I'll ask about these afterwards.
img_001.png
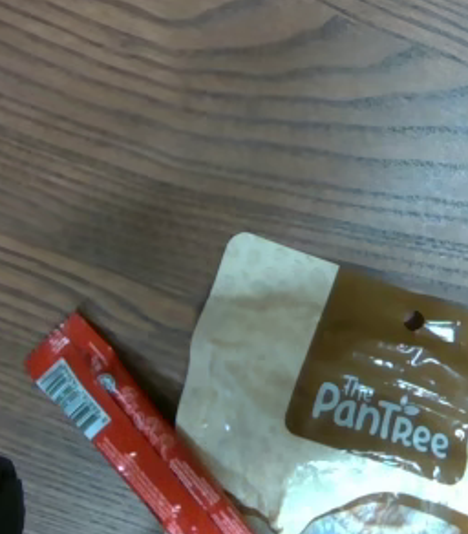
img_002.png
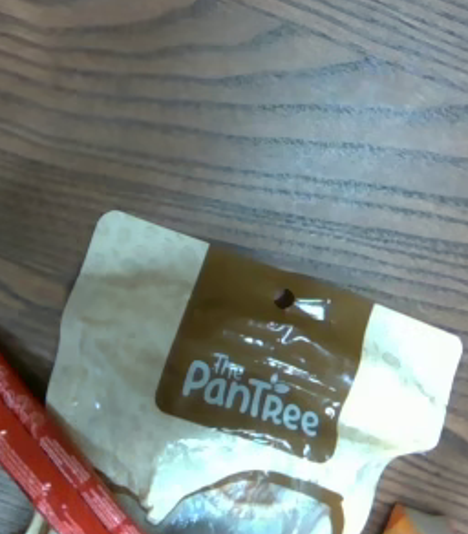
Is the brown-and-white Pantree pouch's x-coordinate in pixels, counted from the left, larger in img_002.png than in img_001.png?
No.

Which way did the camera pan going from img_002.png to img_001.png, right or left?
Left.

